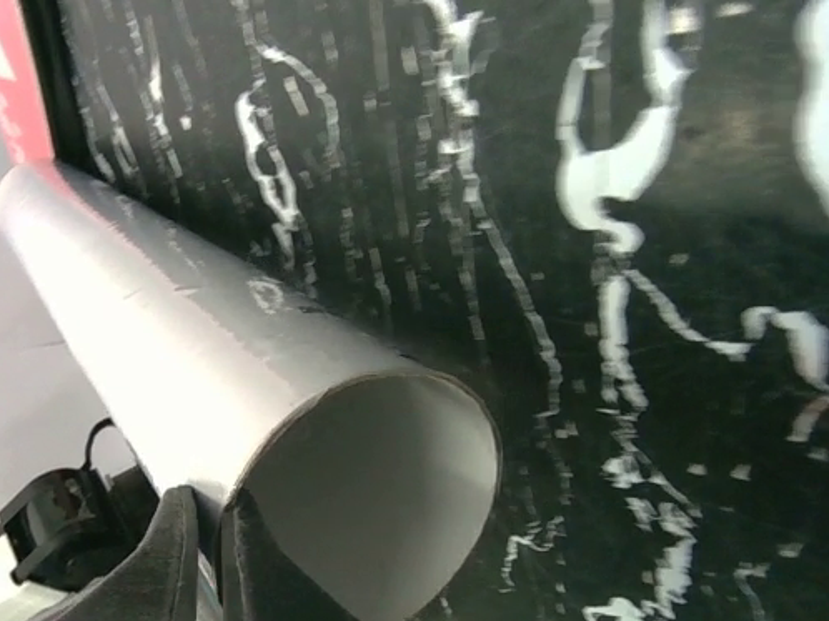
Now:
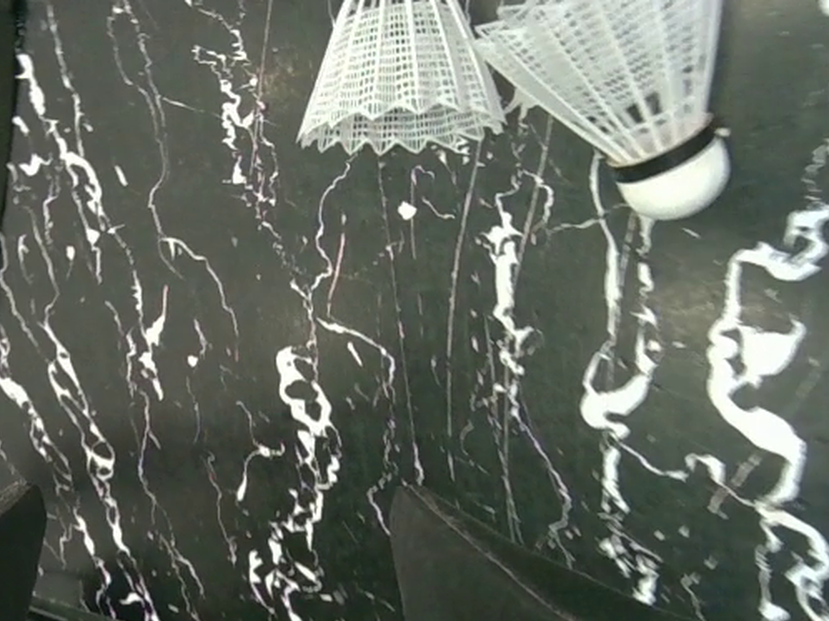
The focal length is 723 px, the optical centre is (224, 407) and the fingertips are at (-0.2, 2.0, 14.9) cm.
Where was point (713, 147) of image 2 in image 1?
out of view
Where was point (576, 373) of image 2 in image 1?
[549, 108]
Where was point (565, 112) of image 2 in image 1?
out of view
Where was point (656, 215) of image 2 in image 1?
out of view
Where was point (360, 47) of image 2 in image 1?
out of view
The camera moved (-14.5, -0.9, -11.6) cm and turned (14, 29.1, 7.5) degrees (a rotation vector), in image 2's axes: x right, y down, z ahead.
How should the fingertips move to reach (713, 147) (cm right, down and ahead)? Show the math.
Match in image 1: out of view, so can't triangulate
Depth by eye ≈ 19.2 cm
Right of the camera ≈ 13.2 cm
Down from the camera ≈ -7.0 cm
From the fingertips = (right, down, depth) − fingertips = (13.2, -7.0, 19.2) − (-0.2, 2.0, 14.9) = (13.4, -9.0, 4.3) cm
Between the fingers? no
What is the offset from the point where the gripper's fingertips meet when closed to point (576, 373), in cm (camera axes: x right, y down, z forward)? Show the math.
Match in image 1: (549, 108)
Lens distortion: small
Without the rotation = (549, 108) rotated by (-14, -29.1, -7.5) degrees = (129, 304)
Parallax in x = 129 − 576 = -447 px
Pixels from centre = 129 − 224 = -95 px
Depth = (focal length × move right − pixels from centre × move ahead) ÷ parallax = (723 × (-14.5) − (-95) × (-11.6)) ÷ (-447) = (-10483.5 − 1102) ÷ (-447) = -11585.5 ÷ (-447) = 25.9 cm
Right of the camera = (x − centre x) × depth ÷ focal length = (576 − 224) × 25.9 ÷ 723 = 12.6 cm
Down from the camera = (y − centre y) × depth ÷ focal length = (373 − 407) × 25.9 ÷ 723 = -1.2 cm
From the fingertips = (right, down, depth) − fingertips = (12.6, -1.2, 25.9) − (-0.2, 2.0, 14.9) = (12.8, -3.2, 11.0) cm
Between the fingers? no
